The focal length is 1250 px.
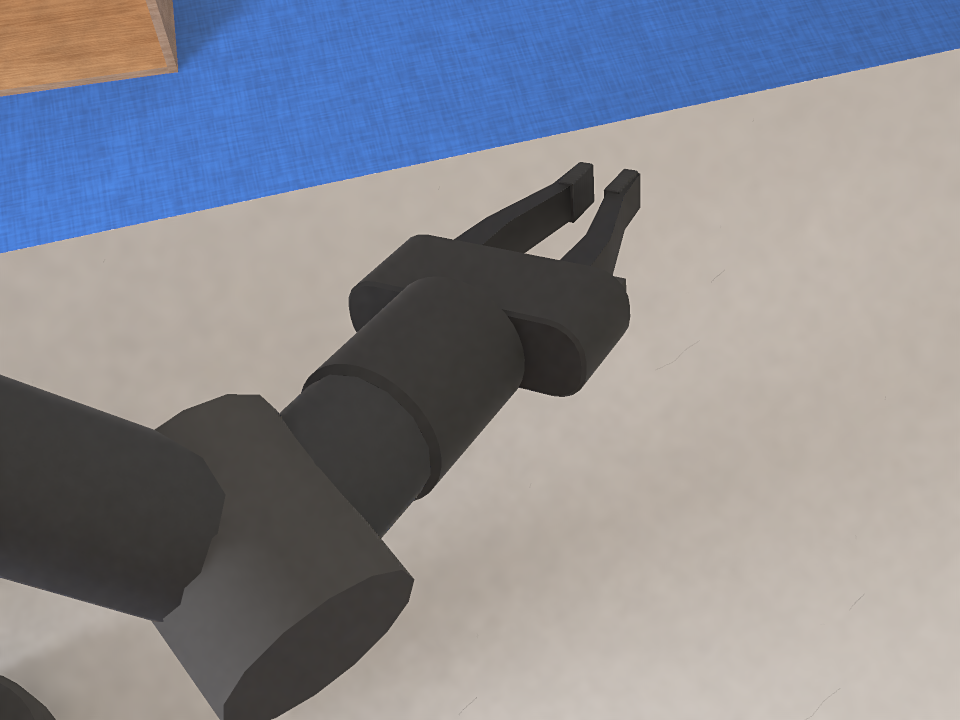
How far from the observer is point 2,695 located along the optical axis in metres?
0.624

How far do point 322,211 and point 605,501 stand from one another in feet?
0.875

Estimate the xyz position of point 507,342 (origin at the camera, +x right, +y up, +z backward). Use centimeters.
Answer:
(1.1, 0.7, -49.4)

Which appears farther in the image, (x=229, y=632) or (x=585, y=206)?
(x=585, y=206)

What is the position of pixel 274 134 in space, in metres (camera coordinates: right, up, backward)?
(-0.311, 0.341, -1.894)

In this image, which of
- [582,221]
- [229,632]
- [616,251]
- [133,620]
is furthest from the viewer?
[582,221]

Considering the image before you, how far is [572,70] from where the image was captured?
1952 mm

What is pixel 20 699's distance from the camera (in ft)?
2.044

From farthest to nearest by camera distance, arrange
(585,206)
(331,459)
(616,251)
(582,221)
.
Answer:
(582,221)
(585,206)
(616,251)
(331,459)

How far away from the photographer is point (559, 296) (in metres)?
0.508

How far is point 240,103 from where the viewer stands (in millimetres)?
1924

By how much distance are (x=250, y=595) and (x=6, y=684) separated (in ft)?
1.041

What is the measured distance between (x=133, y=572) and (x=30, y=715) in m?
0.292

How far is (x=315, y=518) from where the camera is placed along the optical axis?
0.393 metres

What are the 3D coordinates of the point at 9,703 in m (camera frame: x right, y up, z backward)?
(-0.234, -0.171, -0.622)

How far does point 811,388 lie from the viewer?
74.4cm

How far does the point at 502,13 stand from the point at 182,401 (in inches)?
55.57

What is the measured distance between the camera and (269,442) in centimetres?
40.9

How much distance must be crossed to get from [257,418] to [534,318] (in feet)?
0.427

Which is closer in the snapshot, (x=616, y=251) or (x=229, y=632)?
(x=229, y=632)

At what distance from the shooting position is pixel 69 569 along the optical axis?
370 mm
